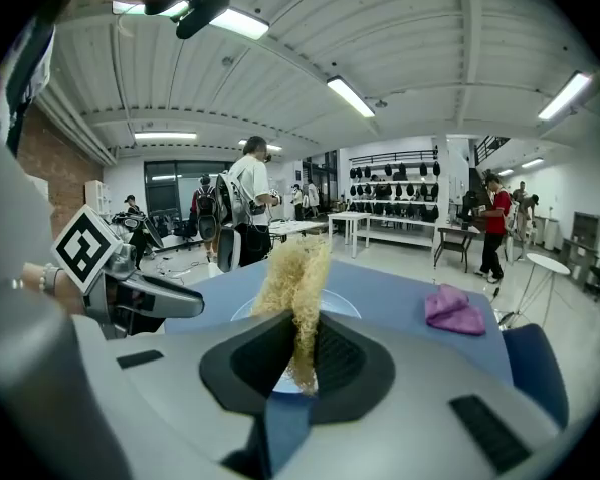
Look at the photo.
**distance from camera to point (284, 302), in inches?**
4.5 in.

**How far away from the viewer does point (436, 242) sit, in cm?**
220.5 cm.

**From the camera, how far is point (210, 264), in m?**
0.714 m.

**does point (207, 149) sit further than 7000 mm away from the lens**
No.

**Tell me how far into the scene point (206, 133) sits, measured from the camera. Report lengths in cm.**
262.6 cm.

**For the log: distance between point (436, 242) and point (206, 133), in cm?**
521.6 cm.

